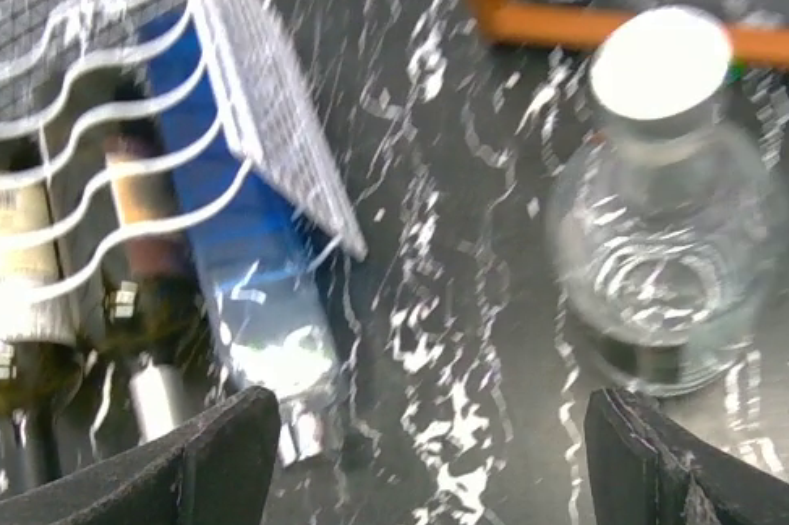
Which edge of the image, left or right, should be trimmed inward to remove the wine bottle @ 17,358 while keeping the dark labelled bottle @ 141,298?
Left
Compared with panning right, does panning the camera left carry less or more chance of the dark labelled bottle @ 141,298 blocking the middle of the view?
More
